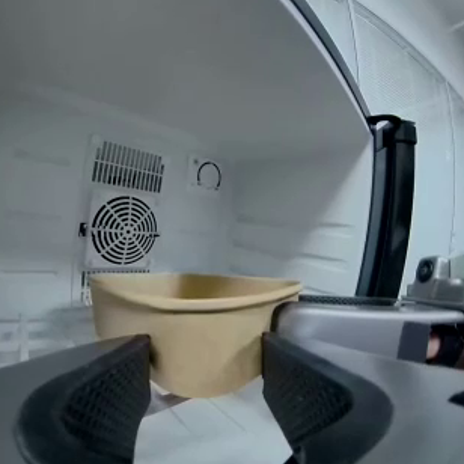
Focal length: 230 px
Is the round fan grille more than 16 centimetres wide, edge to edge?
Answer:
no
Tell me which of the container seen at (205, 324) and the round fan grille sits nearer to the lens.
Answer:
Comparing the container seen at (205, 324) and the round fan grille, the smaller distance from the camera belongs to the container.
